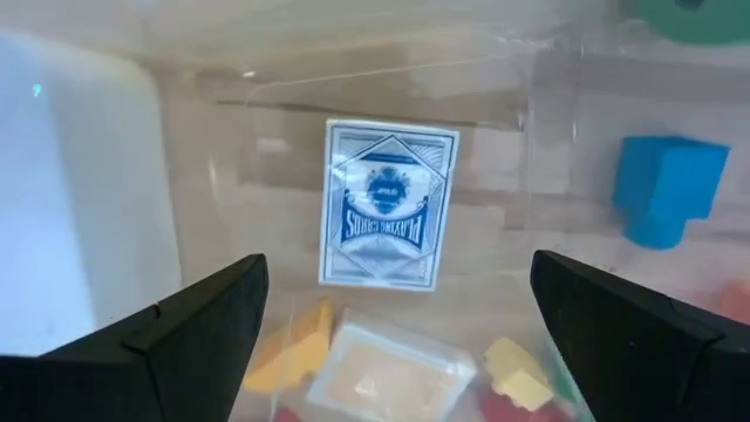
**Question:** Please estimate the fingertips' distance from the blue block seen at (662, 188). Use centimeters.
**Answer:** My estimate: 15.7 cm.

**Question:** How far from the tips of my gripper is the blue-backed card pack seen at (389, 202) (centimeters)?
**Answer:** That's about 9.4 cm.

